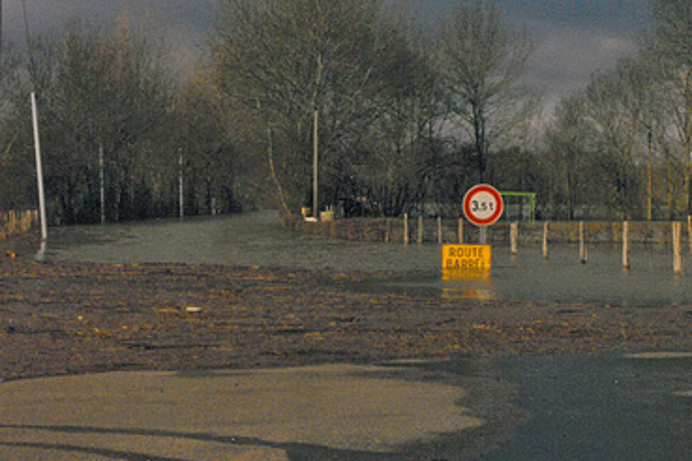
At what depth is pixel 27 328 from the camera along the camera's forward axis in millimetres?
14900

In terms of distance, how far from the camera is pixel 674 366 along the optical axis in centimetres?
1190

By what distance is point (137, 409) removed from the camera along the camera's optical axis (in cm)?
855

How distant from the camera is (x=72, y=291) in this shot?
72.9ft

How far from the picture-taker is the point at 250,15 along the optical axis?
2626 inches

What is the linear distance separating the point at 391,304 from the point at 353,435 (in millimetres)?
12473

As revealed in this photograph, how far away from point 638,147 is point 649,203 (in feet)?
18.2

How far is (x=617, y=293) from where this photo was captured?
24.6m

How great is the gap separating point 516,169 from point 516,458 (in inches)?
2776

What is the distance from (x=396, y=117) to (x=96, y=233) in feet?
68.8

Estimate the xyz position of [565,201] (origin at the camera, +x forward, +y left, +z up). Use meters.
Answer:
(78.08, -15.81, 2.14)

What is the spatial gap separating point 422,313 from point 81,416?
35.2 ft

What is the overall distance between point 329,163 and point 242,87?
286 inches

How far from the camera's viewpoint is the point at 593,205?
7797 cm

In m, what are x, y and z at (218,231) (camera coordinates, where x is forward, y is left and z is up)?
(66.87, 8.15, -0.06)

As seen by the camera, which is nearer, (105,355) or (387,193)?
(105,355)

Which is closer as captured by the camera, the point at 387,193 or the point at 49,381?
the point at 49,381

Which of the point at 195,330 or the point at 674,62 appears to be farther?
the point at 674,62

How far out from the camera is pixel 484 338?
1457 centimetres

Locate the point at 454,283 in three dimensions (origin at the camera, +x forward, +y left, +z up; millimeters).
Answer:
(26206, -2643, -1303)

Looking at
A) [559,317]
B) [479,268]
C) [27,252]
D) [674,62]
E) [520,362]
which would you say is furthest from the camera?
[674,62]

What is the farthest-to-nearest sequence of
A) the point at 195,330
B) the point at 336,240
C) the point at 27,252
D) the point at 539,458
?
the point at 336,240, the point at 27,252, the point at 195,330, the point at 539,458

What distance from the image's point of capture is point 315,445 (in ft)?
24.2
